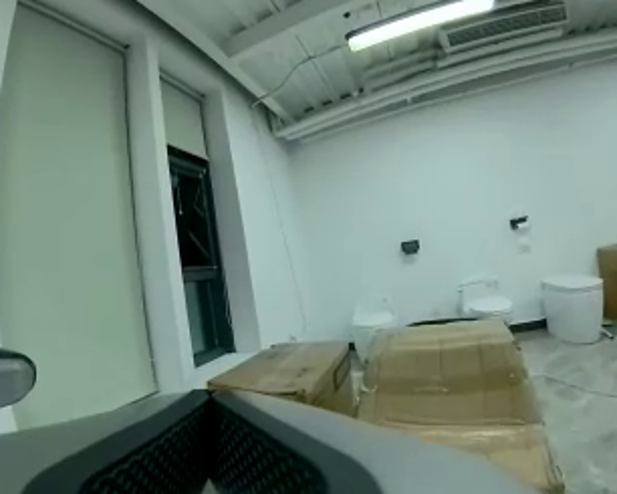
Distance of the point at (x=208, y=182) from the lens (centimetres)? 222.1 centimetres.
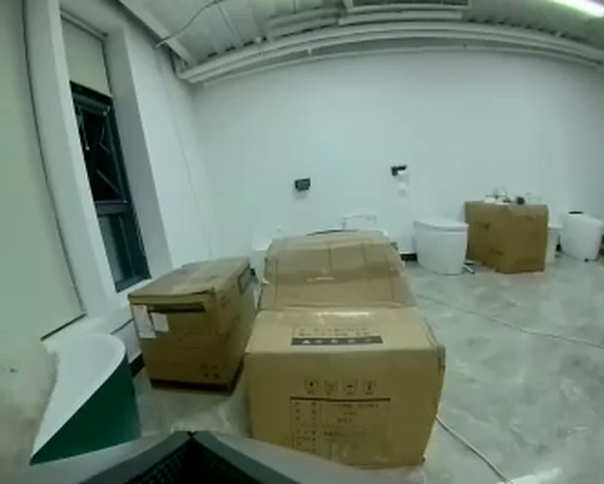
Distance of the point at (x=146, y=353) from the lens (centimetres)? 111.2 centimetres.
